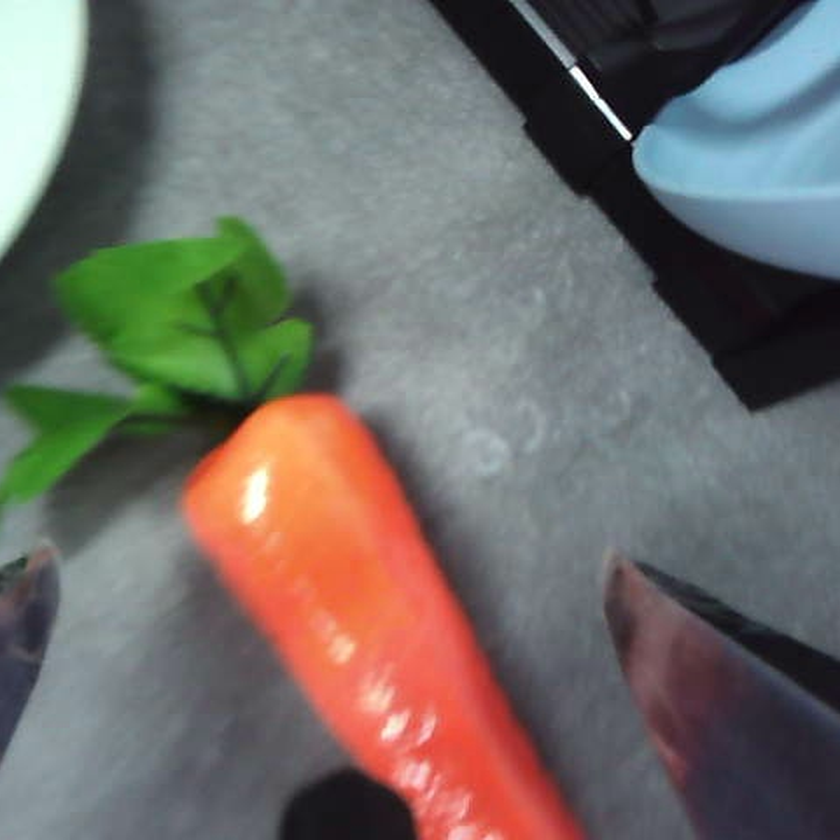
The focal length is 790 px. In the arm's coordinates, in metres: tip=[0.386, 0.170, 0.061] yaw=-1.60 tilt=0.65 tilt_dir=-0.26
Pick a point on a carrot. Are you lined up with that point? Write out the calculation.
Carrot: pixel (349, 613)
Where the gripper would land, going straight down: (325, 573)
Error right in the picture ≈ 0.005 m
Error up in the picture ≈ -0.007 m
Picture right, in the arm's axes = (cos(yaw), sin(yaw)) = (cos(-1.60), sin(-1.60)) = (-0.029, -1.000)
Picture up, in the arm's axes = (-sin(yaw), cos(yaw)) = (1.000, -0.029)
Move = error right × picture right + error up × picture up = 0.005 × (-0.029, -1.000) + (-0.007) × (1.000, -0.029) = (-0.007, -0.005) m
Target = tip + move = (0.386, 0.170) + (-0.007, -0.005) = (0.379, 0.165) m
Distance to move = √((-0.007)² + (-0.005)²) = 0.009 m
Lined up (within 0.02 m)? 0.009 < 0.02, so yes
